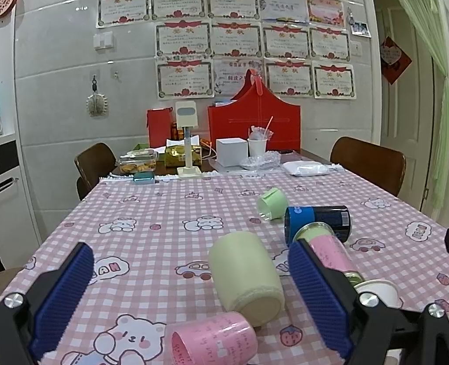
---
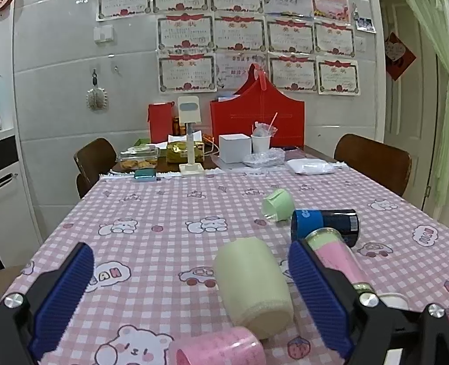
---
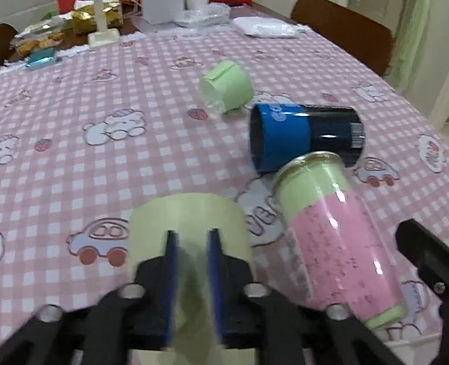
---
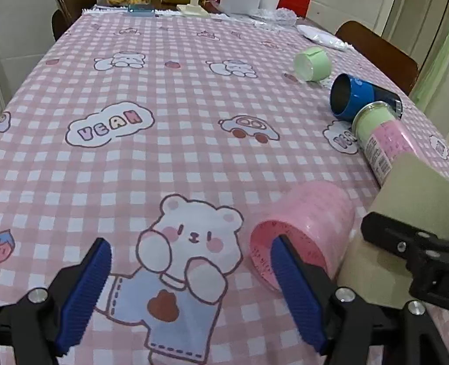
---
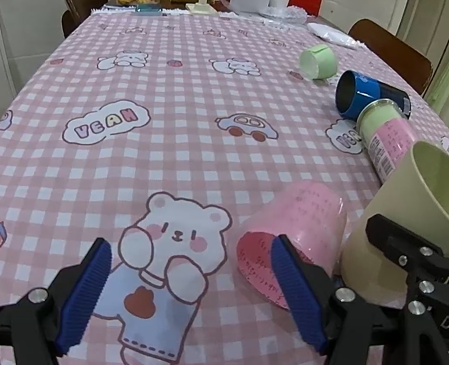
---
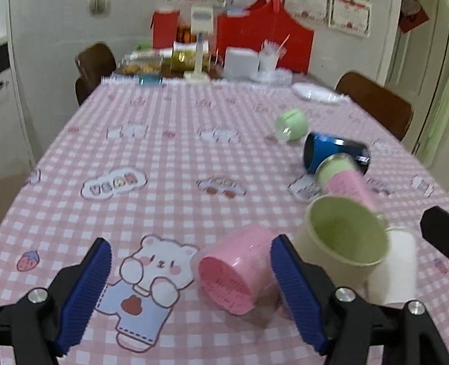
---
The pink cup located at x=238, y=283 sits 220 mm from the camera.
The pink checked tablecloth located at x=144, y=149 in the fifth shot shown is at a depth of 242 mm.
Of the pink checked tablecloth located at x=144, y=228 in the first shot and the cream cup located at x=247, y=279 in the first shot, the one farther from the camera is the pink checked tablecloth.
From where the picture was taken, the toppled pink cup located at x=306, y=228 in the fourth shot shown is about 146 mm away.
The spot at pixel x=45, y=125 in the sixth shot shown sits 1265 mm from the camera.
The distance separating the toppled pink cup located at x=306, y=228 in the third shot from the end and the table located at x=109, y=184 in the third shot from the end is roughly 155 mm.
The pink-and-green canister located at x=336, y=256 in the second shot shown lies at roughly 301 mm from the camera.
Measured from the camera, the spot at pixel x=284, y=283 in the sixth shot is 103 mm away.
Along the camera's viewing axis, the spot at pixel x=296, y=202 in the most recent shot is 383 mm out.
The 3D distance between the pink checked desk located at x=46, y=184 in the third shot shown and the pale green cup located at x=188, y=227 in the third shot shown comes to 206 mm.
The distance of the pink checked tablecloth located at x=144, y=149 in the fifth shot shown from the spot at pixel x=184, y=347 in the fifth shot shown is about 174 mm.
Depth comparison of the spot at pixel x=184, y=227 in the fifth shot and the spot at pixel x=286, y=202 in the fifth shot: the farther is the spot at pixel x=184, y=227 in the fifth shot.
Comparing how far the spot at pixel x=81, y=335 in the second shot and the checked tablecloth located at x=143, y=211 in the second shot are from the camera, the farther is the checked tablecloth located at x=143, y=211 in the second shot.
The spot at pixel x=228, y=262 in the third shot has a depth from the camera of 96 mm.
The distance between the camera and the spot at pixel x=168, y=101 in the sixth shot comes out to 625 mm.
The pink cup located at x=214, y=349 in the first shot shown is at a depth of 194 mm.
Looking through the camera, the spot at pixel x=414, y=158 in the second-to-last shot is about 147 mm away.
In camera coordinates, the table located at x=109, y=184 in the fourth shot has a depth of 207 mm.
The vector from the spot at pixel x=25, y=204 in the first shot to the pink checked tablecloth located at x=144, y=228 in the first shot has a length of 1227 mm.
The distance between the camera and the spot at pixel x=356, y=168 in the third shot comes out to 289 mm.
